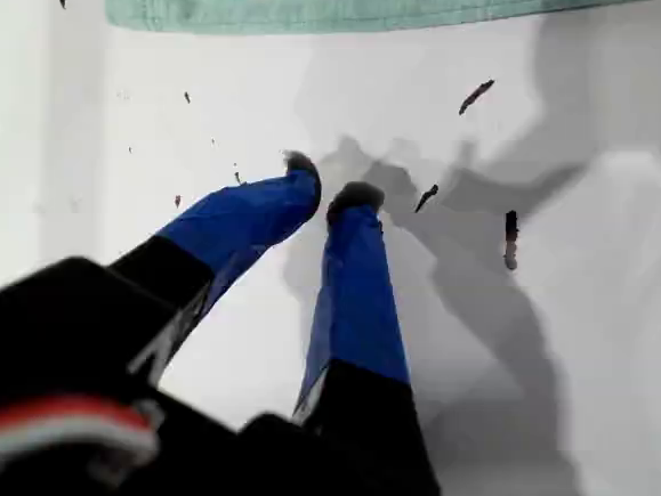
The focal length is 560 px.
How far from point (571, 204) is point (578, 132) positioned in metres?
0.018

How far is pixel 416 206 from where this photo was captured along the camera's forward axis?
0.161 m

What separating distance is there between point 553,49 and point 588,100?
0.015 m

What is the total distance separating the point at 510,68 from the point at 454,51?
1.5cm

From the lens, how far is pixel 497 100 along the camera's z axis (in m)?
0.143

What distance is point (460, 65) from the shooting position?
145 mm

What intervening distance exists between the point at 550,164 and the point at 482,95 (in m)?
0.025

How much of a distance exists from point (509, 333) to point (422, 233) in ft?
0.123

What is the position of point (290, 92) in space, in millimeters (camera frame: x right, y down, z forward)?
(-12, -47, 169)

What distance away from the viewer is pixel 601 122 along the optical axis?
0.134 meters

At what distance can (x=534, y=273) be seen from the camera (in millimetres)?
151

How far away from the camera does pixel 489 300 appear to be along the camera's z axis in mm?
159

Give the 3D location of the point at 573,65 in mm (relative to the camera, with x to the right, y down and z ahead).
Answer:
(58, -43, 134)

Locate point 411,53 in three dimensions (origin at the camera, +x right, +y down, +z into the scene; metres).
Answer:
(0.022, -0.052, 0.150)

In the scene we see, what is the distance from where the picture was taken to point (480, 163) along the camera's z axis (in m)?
0.149

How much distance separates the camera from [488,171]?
0.149 metres

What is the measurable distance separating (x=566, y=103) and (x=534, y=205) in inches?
1.04

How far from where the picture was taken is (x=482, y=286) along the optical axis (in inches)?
6.24
